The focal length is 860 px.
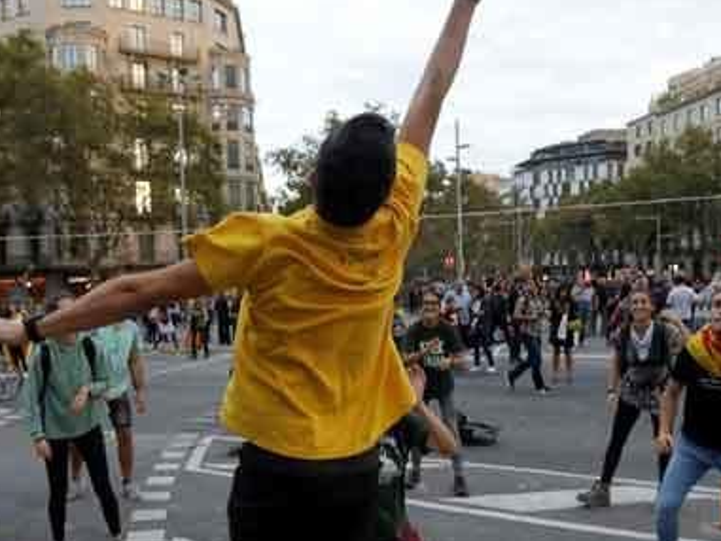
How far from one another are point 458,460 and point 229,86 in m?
60.5

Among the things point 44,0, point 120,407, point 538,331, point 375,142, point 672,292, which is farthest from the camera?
point 44,0

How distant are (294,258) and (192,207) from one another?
43209 millimetres

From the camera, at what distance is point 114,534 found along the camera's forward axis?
5400 mm

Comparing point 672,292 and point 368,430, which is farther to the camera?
point 672,292

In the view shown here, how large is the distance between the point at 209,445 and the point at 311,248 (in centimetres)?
840

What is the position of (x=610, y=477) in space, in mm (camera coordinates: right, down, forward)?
(1967, 1649, 6910)

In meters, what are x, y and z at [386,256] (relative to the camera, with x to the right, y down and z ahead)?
(0.07, -0.04, 2.37)

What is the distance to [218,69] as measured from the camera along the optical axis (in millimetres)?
64723

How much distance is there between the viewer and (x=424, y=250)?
178 feet

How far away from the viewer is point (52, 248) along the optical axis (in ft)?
180

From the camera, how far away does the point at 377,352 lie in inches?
96.3

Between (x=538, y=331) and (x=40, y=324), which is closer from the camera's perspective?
(x=40, y=324)

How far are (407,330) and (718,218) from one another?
2589 inches

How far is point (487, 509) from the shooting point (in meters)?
6.85

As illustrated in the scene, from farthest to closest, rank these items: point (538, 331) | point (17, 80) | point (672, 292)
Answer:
1. point (17, 80)
2. point (672, 292)
3. point (538, 331)

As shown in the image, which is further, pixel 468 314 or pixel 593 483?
pixel 468 314

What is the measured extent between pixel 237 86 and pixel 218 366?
47073 millimetres

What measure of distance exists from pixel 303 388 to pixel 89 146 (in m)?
38.7

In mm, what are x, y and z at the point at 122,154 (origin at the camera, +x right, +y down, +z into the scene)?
(-11417, -5560, 40720)

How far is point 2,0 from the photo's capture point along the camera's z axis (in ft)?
197

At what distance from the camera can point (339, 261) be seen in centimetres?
226
